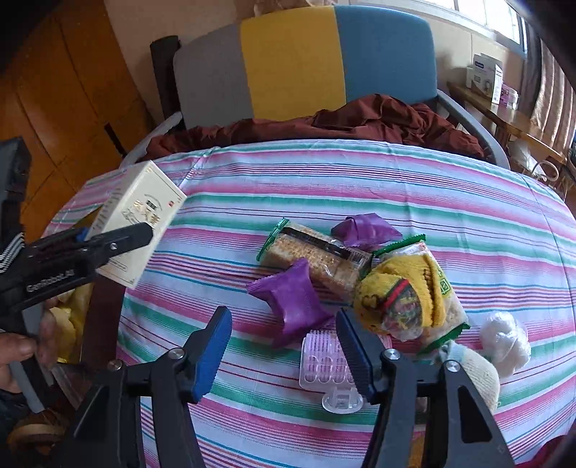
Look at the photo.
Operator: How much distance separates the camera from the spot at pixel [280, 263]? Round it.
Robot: Looks like 0.21 m.
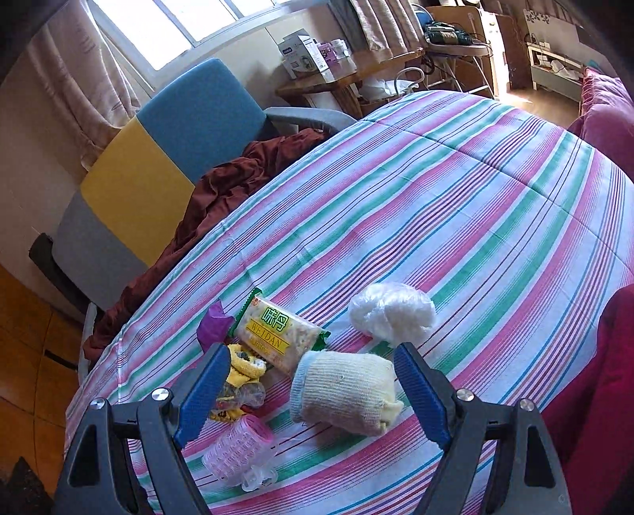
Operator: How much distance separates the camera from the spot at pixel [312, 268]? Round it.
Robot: Looks like 0.26 m.
